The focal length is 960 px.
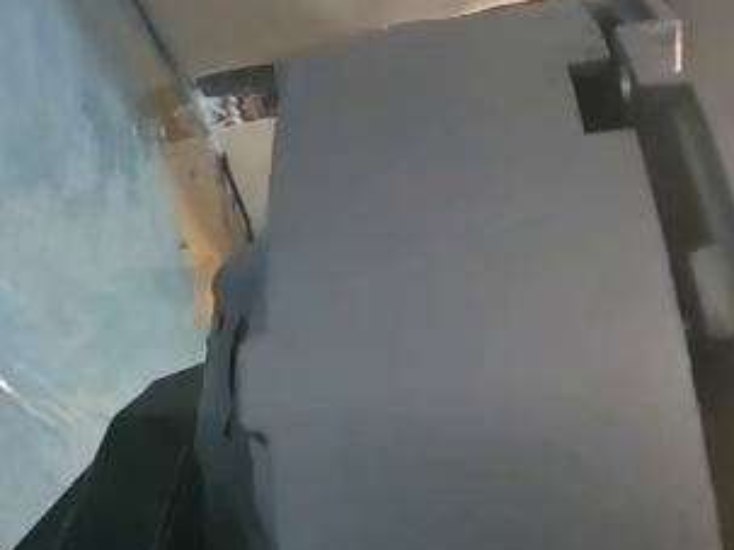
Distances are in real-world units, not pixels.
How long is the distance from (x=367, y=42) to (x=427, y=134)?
15 mm

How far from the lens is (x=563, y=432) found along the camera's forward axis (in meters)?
0.061

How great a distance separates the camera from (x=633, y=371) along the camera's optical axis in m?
0.062

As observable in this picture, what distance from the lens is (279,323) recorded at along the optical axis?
66mm

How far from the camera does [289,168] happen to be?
0.245 feet

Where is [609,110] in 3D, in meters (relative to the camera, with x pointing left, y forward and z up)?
(-0.020, 0.077, 0.013)

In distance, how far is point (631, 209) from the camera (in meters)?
0.068

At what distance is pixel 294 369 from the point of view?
0.064m

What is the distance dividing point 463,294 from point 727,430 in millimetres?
20

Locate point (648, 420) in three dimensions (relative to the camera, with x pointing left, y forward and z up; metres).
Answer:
(-0.018, 0.061, -0.010)

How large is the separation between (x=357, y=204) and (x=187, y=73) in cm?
85.8

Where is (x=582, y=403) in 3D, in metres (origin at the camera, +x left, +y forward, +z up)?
(-0.014, 0.061, -0.008)

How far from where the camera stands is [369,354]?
64 millimetres

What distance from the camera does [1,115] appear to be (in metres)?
0.331

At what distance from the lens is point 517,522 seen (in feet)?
0.198

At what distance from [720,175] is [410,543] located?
0.112 feet
